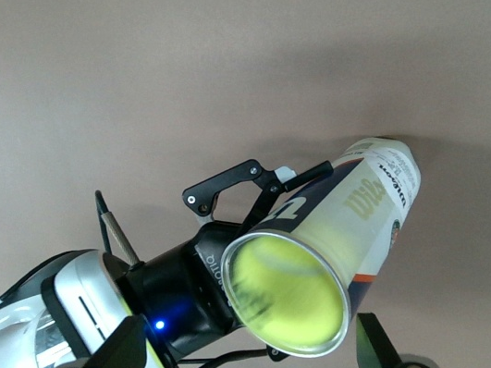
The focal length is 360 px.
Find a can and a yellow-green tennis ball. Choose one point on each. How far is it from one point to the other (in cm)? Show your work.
Can: pixel (298, 276), depth: about 19.4 cm
Yellow-green tennis ball: pixel (288, 299), depth: about 19.9 cm
Gap across the image: about 1.5 cm
Depth gap = 19.9 - 19.4 = 0.5 cm
Distance = sqrt(gap across the image^2 + depth gap^2) = sqrt(1.5^2 + 0.5^2) = 1.6 cm
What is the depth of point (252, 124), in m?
0.405
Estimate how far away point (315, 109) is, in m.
0.360
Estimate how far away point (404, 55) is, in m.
0.303
